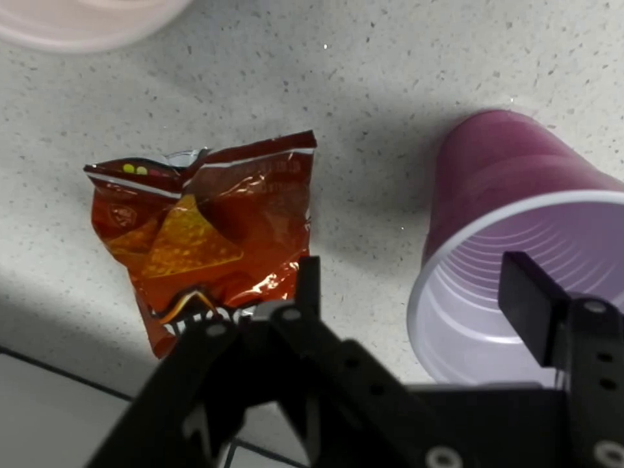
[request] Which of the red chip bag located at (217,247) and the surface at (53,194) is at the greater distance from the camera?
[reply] The surface at (53,194).
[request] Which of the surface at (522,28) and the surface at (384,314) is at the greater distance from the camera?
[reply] The surface at (384,314).
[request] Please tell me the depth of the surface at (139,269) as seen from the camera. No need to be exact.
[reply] Roughly 9 in.
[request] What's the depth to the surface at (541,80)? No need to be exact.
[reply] Roughly 9 in.
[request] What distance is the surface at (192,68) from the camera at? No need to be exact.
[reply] Roughly 9 in.
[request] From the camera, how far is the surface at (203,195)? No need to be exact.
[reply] Roughly 9 in.
